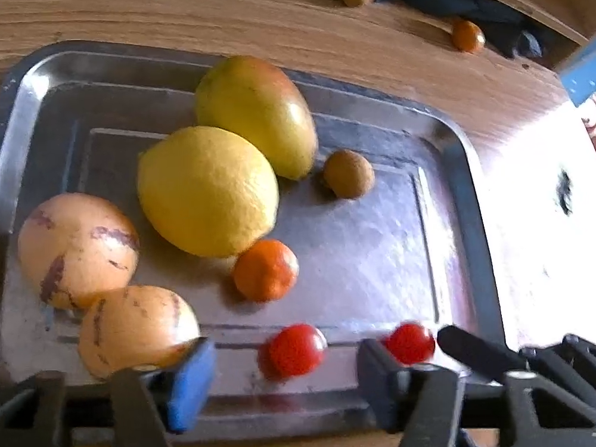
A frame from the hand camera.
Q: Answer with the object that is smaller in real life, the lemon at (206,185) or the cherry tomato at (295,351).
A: The cherry tomato
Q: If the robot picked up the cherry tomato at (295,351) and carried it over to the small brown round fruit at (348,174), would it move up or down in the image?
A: Up
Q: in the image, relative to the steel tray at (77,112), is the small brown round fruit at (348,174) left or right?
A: Right
